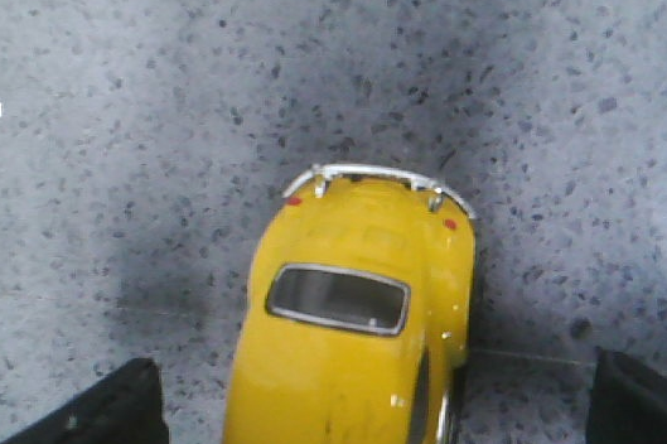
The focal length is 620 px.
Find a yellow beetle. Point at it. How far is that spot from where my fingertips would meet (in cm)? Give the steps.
Where the fingertips would meet: pixel (369, 430), depth ≈ 11.6 cm
Yellow beetle: pixel (346, 405), depth ≈ 9.9 cm
Forward = object depth - fingertip depth = 9.9 - 11.6 = -1.7 cm
Right of the fingertips ≈ -0.4 cm
Down from the fingertips ≈ -0.9 cm
Total distance = sqrt(forward^2 + right^2 + down^2) = sqrt((-1.7)^2 + (-0.4)^2 + (-0.9)^2) = 2.0 cm
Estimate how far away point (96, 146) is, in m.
0.155
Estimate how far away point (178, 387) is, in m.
0.155
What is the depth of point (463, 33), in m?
0.127
